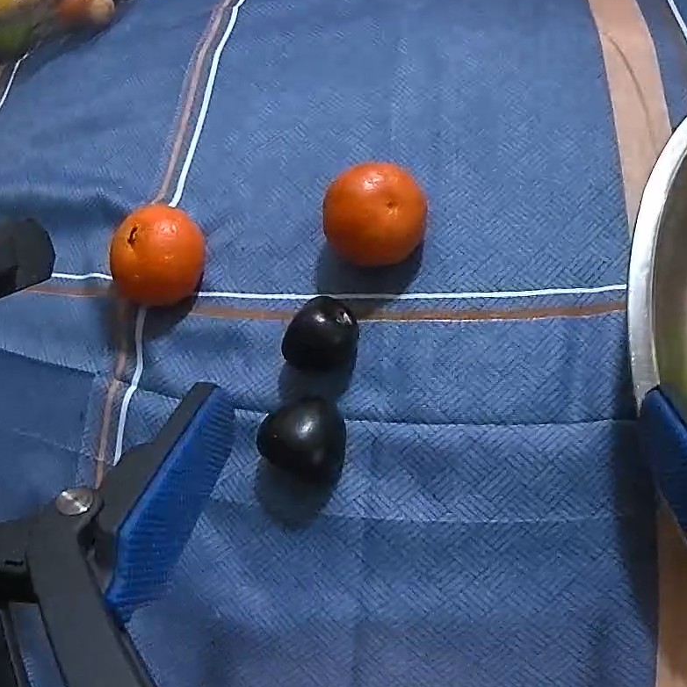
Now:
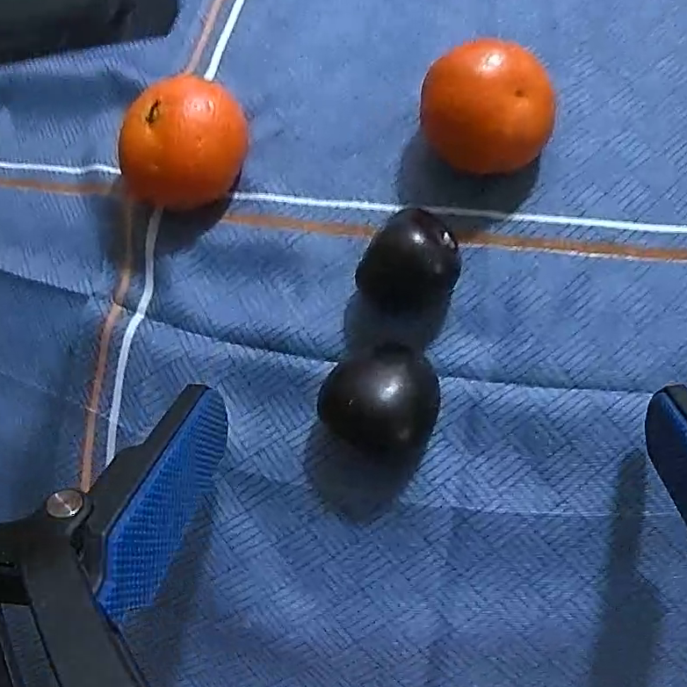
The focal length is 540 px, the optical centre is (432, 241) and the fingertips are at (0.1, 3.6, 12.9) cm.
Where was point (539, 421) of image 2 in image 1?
[424, 449]
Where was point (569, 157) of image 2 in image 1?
[446, 245]
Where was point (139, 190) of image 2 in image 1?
[127, 293]
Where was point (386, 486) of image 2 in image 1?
[313, 502]
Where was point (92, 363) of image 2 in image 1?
[99, 424]
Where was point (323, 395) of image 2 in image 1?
[260, 435]
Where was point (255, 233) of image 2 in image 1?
[214, 321]
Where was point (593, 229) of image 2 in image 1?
[464, 300]
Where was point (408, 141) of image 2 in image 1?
[323, 244]
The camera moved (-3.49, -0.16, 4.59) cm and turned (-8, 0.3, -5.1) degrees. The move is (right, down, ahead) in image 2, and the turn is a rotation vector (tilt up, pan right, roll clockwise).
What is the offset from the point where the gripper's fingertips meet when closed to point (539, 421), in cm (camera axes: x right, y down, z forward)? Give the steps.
Match in image 1: (424, 449)
Lens distortion: small
Corrected for the turn = (424, 449) rotated by (8, -0.3, 5.1) degrees = (407, 365)
Shift in x = 407 - 539 = -132 px
Pixels from centre = 407 - 432 = -25 px
Depth = (focal length × move right - pixels from centre × move ahead) / shift = (540 × (-3.49) - (-25) × 4.59) / (-132) = (-1884.6 - (-114.75)) / (-132) = -1769.85 / (-132) = 13.4 cm
Right of the camera ≈ 2.8 cm
Down from the camera ≈ 4.7 cm
Offset = (right, down, depth) - fingertips = (2.8, 4.7, 13.4) - (0.1, 3.6, 12.9) = (2.7, 1.1, 0.5) cm
If I closed now, would that point be between the fingertips? maybe
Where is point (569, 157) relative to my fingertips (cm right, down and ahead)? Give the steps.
Match in image 1: (446, 245)
Lens distortion: small
Corrected for the turn = (446, 245) rotated by (8, -0.3, 5.1) degrees = (446, 170)
Shift in x = 446 - 569 = -123 px
Pixels from centre = 446 - 432 = 14 px
Depth = (focal length × move right - pixels from centre × move ahead) / shift = (540 × (-3.49) - 14 × 4.59) / (-123) = (-1884.6 - 64.26) / (-123) = -1948.86 / (-123) = 15.8 cm
Right of the camera = (x - centre x) × depth / focal length = (569 - 432) × 15.8 / 540 = 4.0 cm
Down from the camera = (y - centre y) × depth / focal length = (157 - 241) × 15.8 / 540 = -2.5 cm
Offset = (right, down, depth) - fingertips = (4.0, -2.5, 15.8) - (0.1, 3.6, 12.9) = (3.9, -6.1, 2.9) cm
If I closed now, would that point be between the fingertips? no
